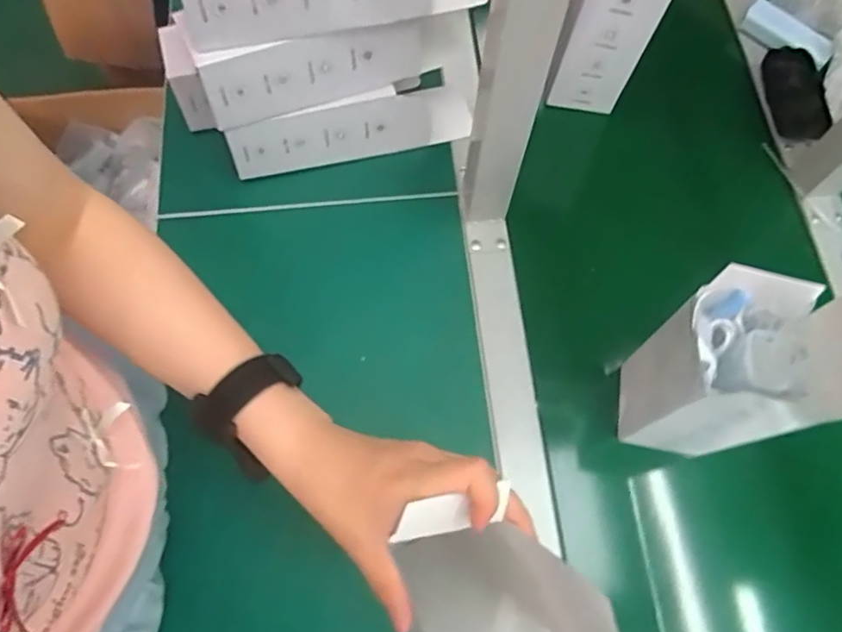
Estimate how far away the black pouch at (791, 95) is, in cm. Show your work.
Edges: (787, 46), (803, 142)
Physical size ≈ 10.4 cm
Apparent size = sqrt((803 - 787)^2 + (142 - 46)^2) = 97 px
Focal length ≈ 610 px
Depth = focal length * physical size / apparent size = 610 * 10.4 / 97 = 65.4 cm
